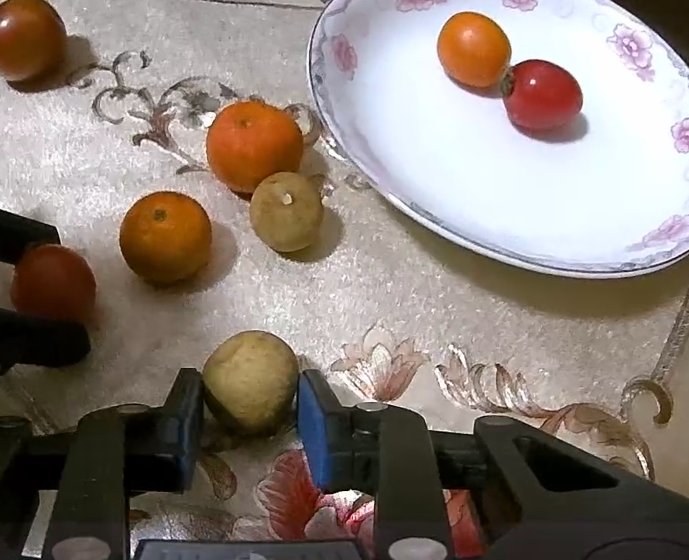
| nearer of the spot at pixel (x=646, y=303) and the spot at pixel (x=614, y=37) | spot at pixel (x=646, y=303) |
| greater camera distance (the spot at pixel (x=494, y=266), the spot at pixel (x=415, y=18)) | spot at pixel (x=415, y=18) |
| direct distance the spot at pixel (x=614, y=37)–the spot at pixel (x=646, y=303) (centimeters) | 13.4 |
| the spot at pixel (x=415, y=250) camera range (centimeters) | 20.4 |
| the spot at pixel (x=295, y=49) to the spot at pixel (x=415, y=250) dist (centimeters) | 11.7 |
